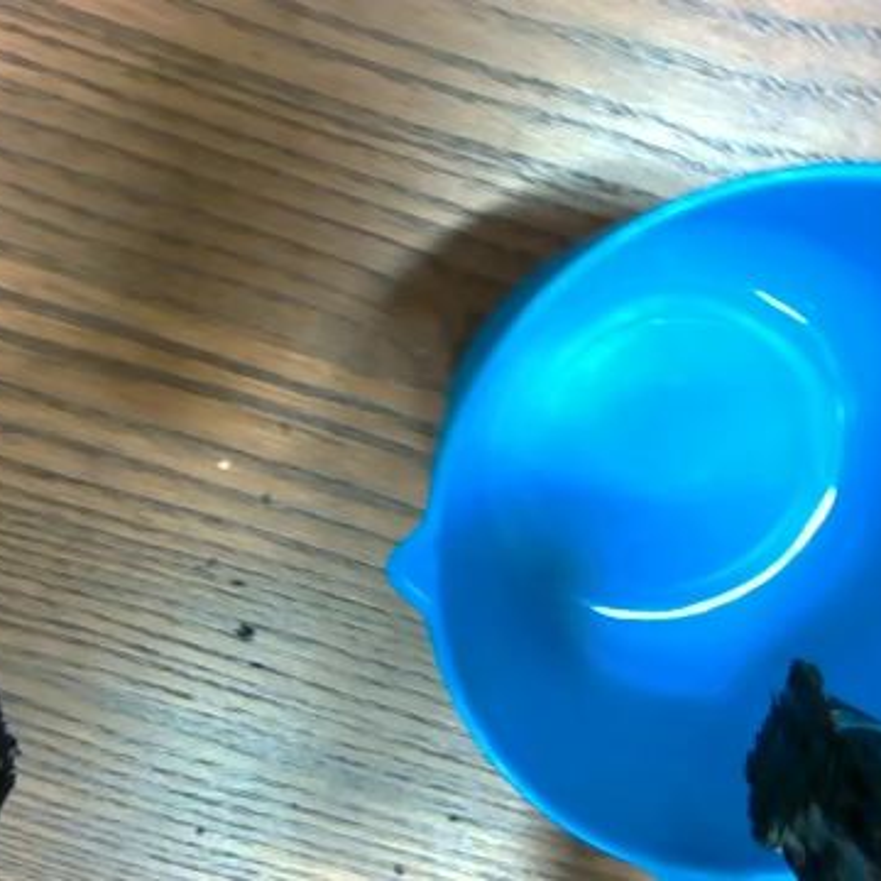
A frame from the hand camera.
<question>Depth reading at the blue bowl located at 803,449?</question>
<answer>13.4 centimeters</answer>
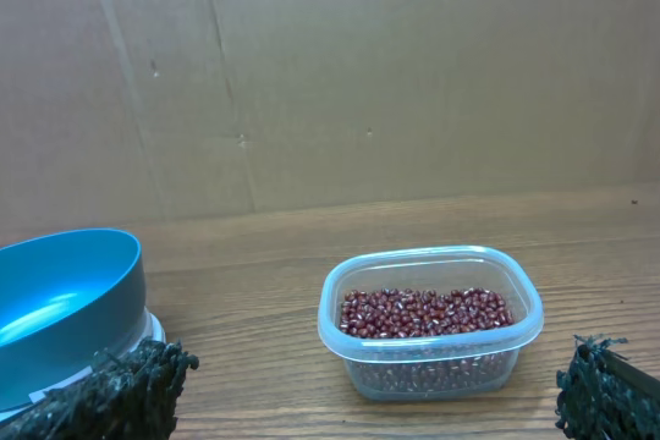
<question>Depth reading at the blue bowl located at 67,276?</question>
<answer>36.9 centimeters</answer>
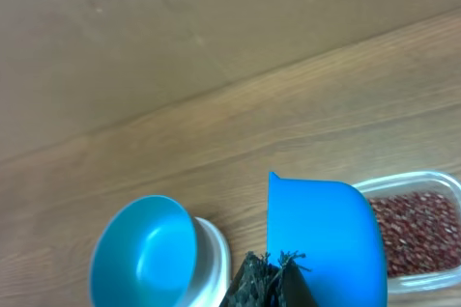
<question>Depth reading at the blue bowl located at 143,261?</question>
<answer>46.3 centimeters</answer>
